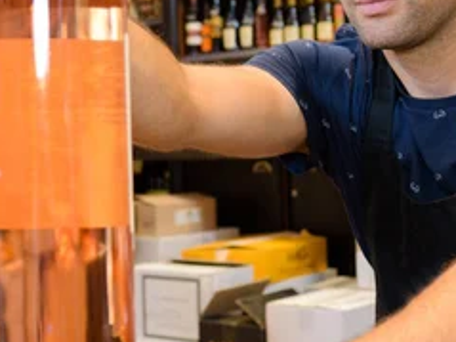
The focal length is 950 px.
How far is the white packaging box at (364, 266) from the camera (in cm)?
304.7
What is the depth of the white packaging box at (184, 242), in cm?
356.4
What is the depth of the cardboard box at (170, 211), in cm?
373.5
